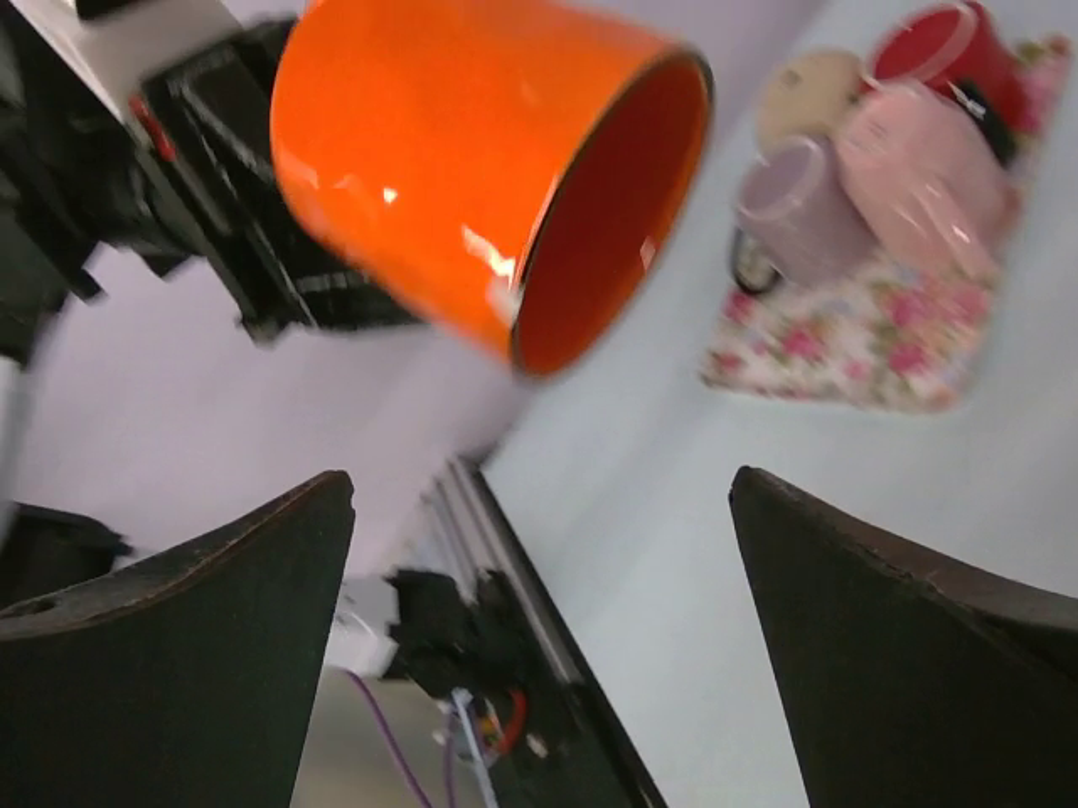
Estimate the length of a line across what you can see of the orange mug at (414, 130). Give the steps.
Real span ≈ 11.7 cm
Edges: (276, 73), (665, 235)
Span in the image = √((665 - 276)² + (235 - 73)²) = 421 px
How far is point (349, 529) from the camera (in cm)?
14.7
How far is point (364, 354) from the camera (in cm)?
74.6
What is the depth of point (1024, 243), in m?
0.425
